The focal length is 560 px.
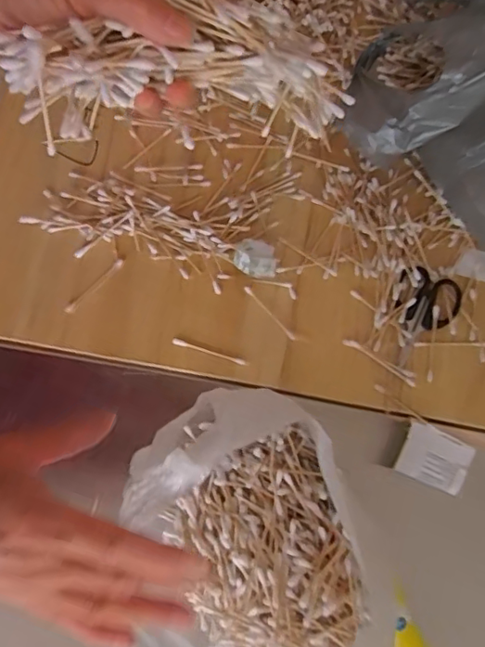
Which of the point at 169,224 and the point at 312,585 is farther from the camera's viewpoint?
the point at 169,224

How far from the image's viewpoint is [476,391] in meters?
0.519

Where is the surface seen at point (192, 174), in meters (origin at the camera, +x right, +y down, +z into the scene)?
(-0.053, -0.158, 0.576)

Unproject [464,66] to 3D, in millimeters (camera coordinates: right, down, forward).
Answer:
(169, -196, 404)

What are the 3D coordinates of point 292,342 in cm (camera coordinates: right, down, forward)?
(4.8, 1.6, 54.3)

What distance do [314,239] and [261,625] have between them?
332 mm

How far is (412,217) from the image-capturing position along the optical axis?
21.90 inches

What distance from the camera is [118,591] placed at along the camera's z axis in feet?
0.980

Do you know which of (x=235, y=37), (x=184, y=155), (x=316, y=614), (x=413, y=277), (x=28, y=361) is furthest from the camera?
(x=28, y=361)

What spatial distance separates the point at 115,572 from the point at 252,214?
1.197 ft

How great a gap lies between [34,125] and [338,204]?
12.84 inches

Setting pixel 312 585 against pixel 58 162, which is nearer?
pixel 312 585

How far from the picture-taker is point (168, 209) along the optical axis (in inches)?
22.10

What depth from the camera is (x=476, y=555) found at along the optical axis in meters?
0.562

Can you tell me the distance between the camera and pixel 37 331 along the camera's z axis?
1.806ft

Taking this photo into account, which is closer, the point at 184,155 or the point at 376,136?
the point at 376,136

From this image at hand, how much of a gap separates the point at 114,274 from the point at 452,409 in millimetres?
347

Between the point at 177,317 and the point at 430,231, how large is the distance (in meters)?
0.268

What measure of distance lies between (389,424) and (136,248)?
0.314 meters

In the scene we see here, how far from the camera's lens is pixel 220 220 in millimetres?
561

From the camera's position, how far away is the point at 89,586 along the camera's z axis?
296mm

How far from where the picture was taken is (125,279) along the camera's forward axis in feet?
1.838

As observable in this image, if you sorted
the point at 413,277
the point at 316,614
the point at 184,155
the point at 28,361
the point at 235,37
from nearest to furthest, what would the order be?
the point at 235,37
the point at 316,614
the point at 413,277
the point at 184,155
the point at 28,361
